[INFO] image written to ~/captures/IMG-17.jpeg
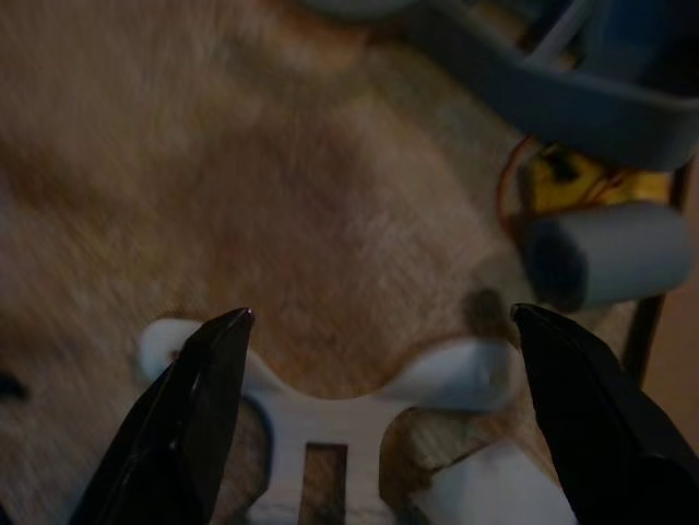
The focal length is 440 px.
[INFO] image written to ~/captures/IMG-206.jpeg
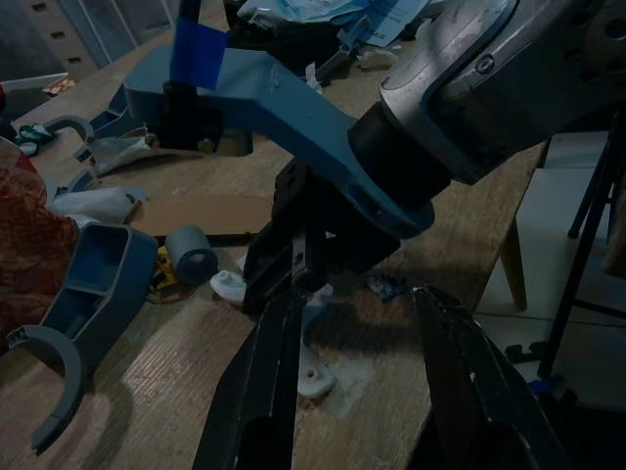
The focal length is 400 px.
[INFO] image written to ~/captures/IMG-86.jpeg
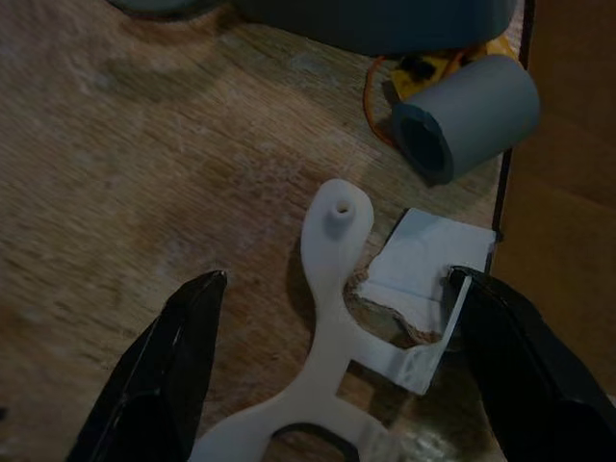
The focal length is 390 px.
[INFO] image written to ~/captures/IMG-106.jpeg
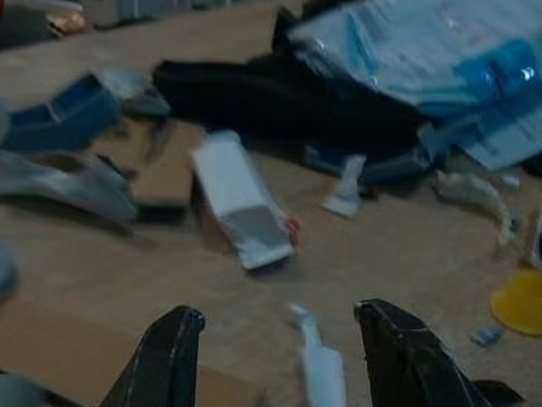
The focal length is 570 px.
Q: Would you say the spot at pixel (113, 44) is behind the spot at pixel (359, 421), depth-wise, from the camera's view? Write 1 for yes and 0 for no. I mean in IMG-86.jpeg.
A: 1
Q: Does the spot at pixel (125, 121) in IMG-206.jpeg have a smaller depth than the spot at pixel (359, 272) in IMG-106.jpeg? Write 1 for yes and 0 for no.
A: 0
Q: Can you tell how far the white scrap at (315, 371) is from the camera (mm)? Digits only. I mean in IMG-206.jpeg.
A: 200
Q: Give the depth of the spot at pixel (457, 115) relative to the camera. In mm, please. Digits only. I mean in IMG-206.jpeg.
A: 148
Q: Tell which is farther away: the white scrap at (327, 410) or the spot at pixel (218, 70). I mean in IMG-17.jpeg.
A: spot at pixel (218, 70)
